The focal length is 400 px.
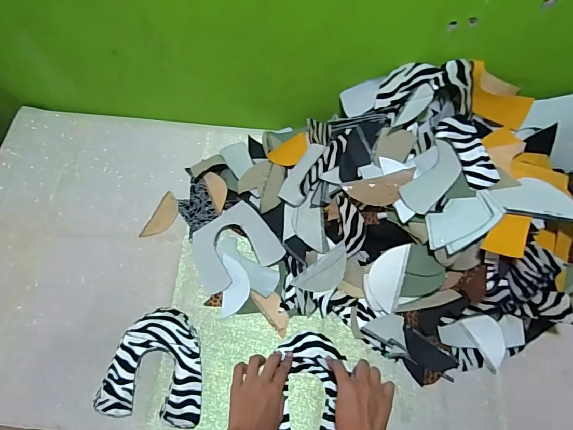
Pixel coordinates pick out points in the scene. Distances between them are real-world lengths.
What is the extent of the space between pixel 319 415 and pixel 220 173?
448 millimetres

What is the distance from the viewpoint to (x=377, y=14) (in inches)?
24.33

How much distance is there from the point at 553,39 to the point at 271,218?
0.489 m

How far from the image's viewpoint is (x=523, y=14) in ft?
1.894

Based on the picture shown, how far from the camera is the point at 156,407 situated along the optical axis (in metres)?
0.593

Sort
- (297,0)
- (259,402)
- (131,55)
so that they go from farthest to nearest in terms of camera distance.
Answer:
(131,55)
(297,0)
(259,402)

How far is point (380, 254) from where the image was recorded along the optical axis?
66.2cm

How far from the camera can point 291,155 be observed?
0.773 metres

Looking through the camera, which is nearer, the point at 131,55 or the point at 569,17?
the point at 569,17

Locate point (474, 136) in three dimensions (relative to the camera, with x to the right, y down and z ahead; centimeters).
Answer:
(28.3, -11.9, 64.8)

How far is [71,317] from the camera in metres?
0.645

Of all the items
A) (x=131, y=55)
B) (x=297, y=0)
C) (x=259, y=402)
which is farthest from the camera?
(x=131, y=55)

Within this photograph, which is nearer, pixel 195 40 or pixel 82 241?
pixel 195 40

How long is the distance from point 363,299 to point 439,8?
446mm

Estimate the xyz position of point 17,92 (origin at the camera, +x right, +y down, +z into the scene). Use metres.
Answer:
(-0.569, -0.258, 0.801)

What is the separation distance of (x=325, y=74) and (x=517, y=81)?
30.2 centimetres

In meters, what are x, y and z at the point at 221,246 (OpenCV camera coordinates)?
(-0.119, 0.058, 0.712)

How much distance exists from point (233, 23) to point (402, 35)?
0.851 feet

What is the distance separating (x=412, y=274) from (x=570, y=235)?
0.772 feet

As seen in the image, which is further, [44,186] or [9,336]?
[44,186]

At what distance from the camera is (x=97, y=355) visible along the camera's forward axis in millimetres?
615

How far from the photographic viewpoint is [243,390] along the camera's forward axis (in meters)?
0.559

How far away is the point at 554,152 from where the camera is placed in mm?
714
